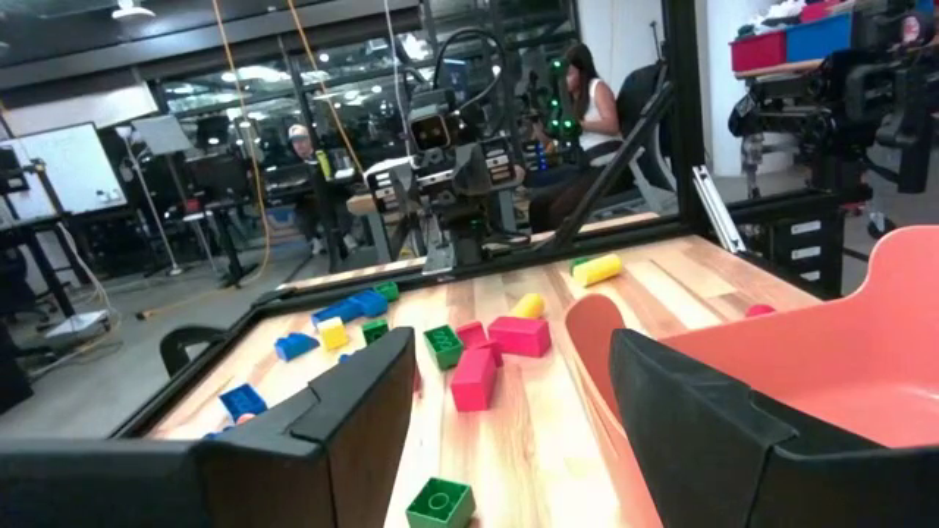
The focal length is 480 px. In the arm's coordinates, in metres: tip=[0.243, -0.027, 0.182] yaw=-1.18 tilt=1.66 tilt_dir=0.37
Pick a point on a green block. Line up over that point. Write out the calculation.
Green block: pixel (439, 503)
Where the gripper would land: below the image
Offset right in the image ≈ -0.069 m
Offset up in the image ≈ 0.156 m
Image right, in the arm's axes = (cos(yaw), sin(yaw)) = (cos(-1.18), sin(-1.18)) = (0.381, -0.925)
Image up, in the arm's axes = (-sin(yaw), cos(yaw)) = (0.925, 0.381)
Move = offset right · image right + offset up · image up = -0.069 · (0.381, -0.925) + 0.156 · (0.925, 0.381) = (0.118, 0.123) m
Target = tip + move = (0.243, -0.027) + (0.118, 0.123) = (0.361, 0.096) m
Distance to move = √(0.118² + 0.123²) = 0.170 m
Lined up before the move (within 0.02 m)? 0.170 ≥ 0.02, so no
